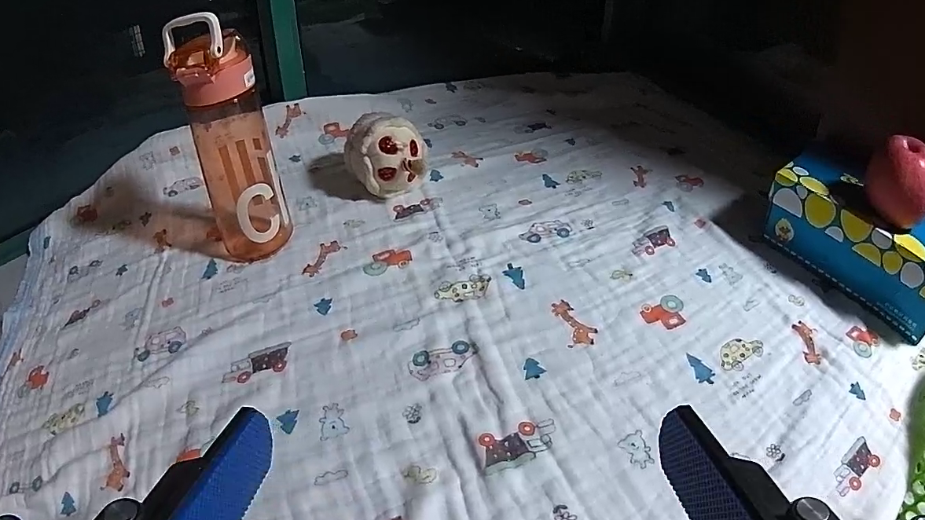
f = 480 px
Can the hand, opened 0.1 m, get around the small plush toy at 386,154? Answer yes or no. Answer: Yes.
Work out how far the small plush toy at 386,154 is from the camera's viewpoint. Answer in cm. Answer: 47.2 cm.
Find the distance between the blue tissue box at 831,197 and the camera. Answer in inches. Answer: 14.2 in.
